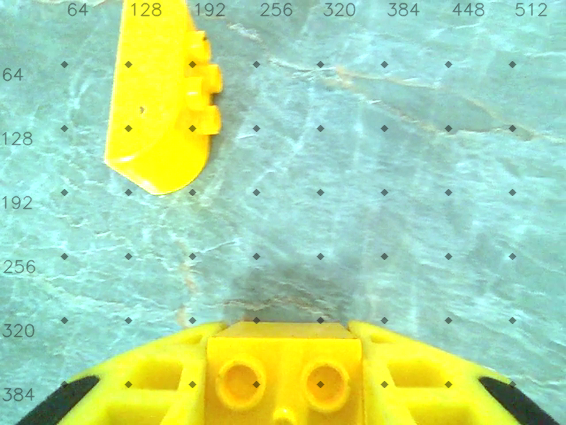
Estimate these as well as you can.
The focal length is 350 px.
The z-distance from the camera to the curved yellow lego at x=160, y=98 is 0.09 m.
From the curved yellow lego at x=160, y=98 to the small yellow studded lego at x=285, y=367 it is 0.08 m.
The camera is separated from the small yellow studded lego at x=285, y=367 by 0.07 m.
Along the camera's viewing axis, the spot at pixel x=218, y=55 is 0.13 m out.
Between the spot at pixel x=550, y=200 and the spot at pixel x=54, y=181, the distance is 0.17 m.
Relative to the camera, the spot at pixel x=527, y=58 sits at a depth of 0.13 m.
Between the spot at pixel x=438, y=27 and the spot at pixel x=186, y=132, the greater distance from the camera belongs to the spot at pixel x=438, y=27.
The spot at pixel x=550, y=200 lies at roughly 0.11 m from the camera.
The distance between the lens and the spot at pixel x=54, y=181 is 0.12 m.
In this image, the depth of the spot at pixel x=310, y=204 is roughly 0.12 m.
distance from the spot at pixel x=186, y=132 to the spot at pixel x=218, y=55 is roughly 0.05 m
